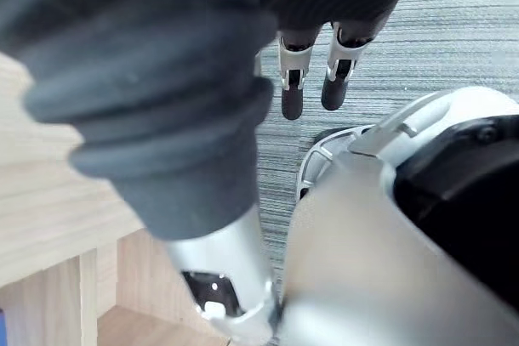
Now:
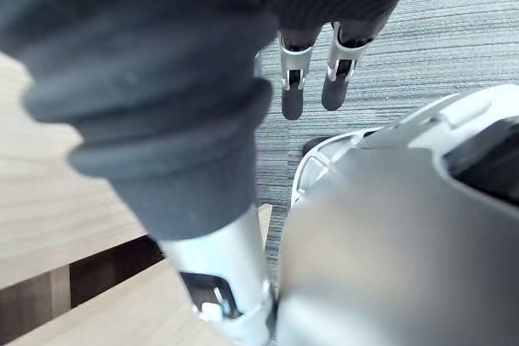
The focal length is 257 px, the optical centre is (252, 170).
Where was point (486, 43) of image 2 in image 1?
[510, 39]
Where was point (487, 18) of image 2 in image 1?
[514, 12]
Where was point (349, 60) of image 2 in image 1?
on the gripper
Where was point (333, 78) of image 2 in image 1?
on the gripper
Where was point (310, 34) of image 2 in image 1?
on the gripper
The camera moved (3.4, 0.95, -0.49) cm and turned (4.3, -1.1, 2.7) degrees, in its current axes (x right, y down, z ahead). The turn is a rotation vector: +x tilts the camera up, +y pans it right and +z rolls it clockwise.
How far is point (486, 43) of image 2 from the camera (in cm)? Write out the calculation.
In image 1: (510, 39)
Lens distortion: too large to triangulate
Estimated depth ≈ 48.5 cm
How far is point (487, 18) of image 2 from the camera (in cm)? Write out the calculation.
In image 1: (514, 12)
Lens distortion: too large to triangulate
Estimated depth ≈ 48.1 cm
